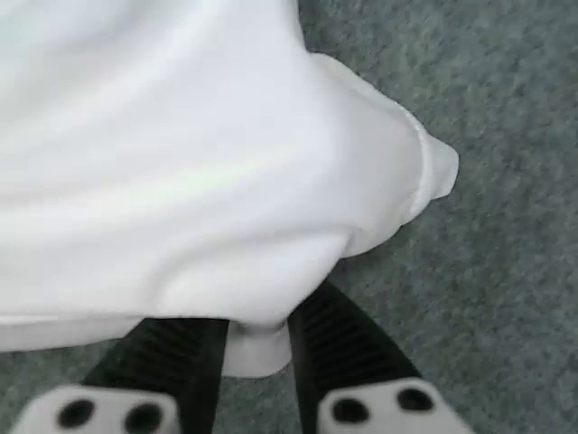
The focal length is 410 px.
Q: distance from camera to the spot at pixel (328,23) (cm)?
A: Maybe 15.7 centimetres.
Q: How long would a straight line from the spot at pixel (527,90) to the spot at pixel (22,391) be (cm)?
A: ~23.9 centimetres
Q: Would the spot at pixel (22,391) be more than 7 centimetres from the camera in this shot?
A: yep
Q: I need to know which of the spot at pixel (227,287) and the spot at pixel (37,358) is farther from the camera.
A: Looks like the spot at pixel (37,358).
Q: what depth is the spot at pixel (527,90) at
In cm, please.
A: About 17.4 centimetres from the camera.
